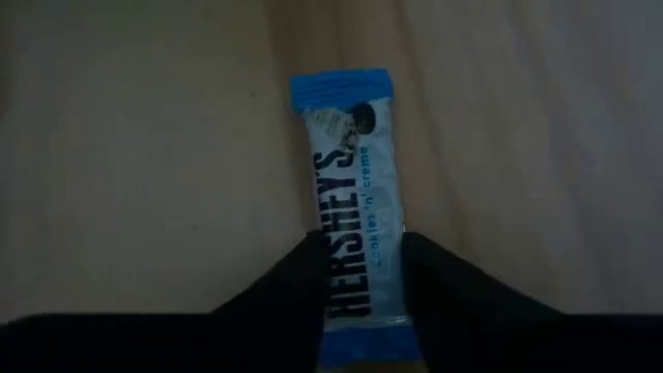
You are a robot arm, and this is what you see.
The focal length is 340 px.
**Estimate, in the real 3D scene, the distance from the blue-and-white candy bar at (350, 197) to the surface at (632, 25). No need to be exact. Reply in plain English.**
Straight line: 100 mm.

**Give me the range from the camera to the surface at (294, 166). No need to be exact. Reply in plain English.**
Depth: 106 mm.

**Estimate the distance from the camera to the blue-and-white candy bar at (350, 197). No need to be exact. Reply in plain English.**
Around 95 mm.

